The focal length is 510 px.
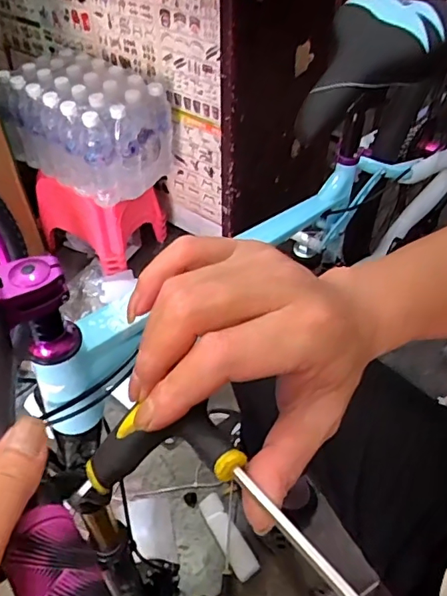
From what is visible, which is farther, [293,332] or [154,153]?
[154,153]

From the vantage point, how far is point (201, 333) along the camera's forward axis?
0.222 m

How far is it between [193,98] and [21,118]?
386 millimetres

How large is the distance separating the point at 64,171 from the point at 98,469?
3.405 ft

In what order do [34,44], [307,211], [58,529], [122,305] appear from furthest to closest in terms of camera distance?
[34,44]
[307,211]
[122,305]
[58,529]

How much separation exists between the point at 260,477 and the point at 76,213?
3.690 feet

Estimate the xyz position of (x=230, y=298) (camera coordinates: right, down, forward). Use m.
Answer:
(0.003, 0.000, 0.222)

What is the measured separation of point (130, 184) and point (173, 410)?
1021 millimetres

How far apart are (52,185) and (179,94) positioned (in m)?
0.370

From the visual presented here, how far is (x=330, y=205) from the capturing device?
80.0 cm

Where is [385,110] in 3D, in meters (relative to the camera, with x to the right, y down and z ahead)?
(0.274, -0.317, 0.872)

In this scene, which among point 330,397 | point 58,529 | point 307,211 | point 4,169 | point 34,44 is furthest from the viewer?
point 34,44

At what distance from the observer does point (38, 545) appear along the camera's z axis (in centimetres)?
20.3

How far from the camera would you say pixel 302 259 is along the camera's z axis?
2.786 ft

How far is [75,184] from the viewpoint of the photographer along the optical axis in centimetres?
117.1

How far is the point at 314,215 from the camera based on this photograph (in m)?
0.767

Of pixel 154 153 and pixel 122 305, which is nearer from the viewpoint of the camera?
pixel 122 305

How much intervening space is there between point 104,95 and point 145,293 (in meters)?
0.922

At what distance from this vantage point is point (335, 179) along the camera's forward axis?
813 millimetres

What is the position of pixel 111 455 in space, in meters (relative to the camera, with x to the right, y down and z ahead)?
(-0.052, 0.073, 0.238)

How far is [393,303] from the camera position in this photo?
31.1 cm

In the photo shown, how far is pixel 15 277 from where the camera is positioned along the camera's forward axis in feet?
1.309

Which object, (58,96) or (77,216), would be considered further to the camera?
(77,216)
